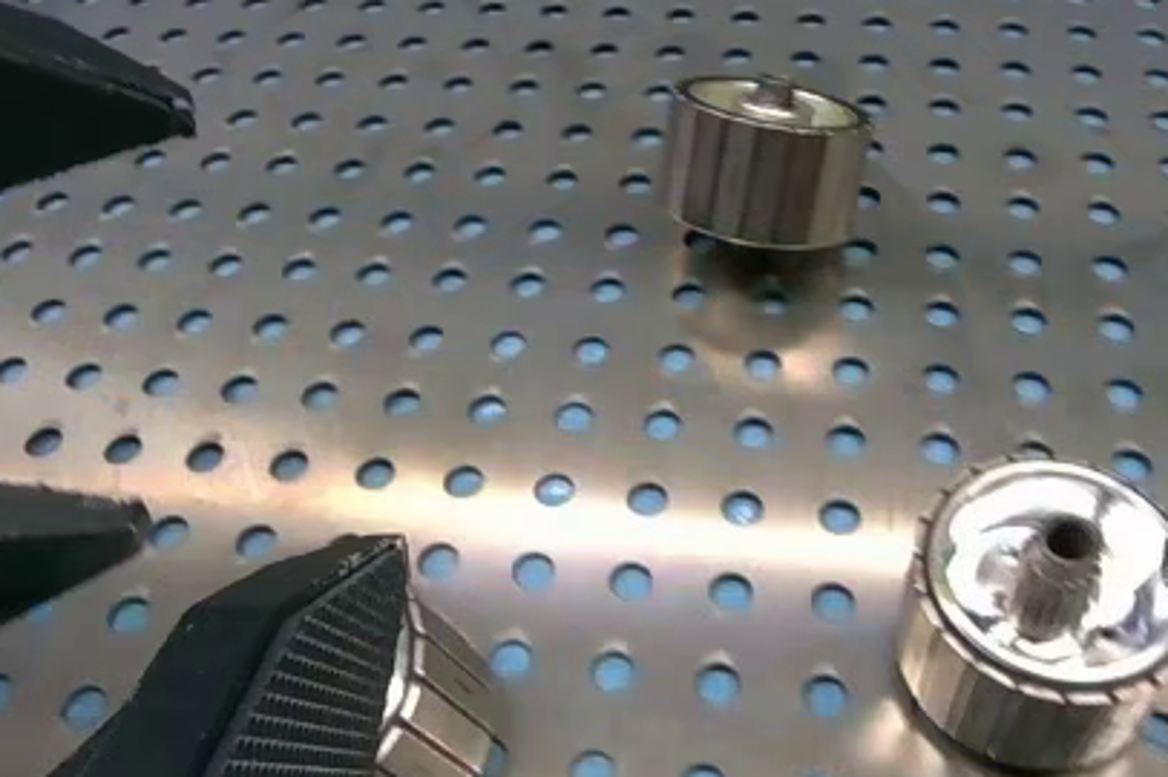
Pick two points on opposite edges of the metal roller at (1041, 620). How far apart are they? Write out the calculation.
True span ≈ 4.6 cm
Edges: (1041, 461), (1041, 769)
Apparent span = 769 - 461 = 308 px
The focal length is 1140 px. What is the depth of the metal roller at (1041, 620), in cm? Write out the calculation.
Depth = focal length · true span / apparent span = 1140 · 4.6 / 308 = 17.0 cm
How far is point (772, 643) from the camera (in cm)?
18.7
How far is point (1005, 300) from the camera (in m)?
0.232
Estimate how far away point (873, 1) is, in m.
0.301
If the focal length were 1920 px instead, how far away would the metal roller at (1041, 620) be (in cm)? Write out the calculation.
Depth = focal length · true span / apparent span = 1920 · 4.6 / 308 = 28.7 cm
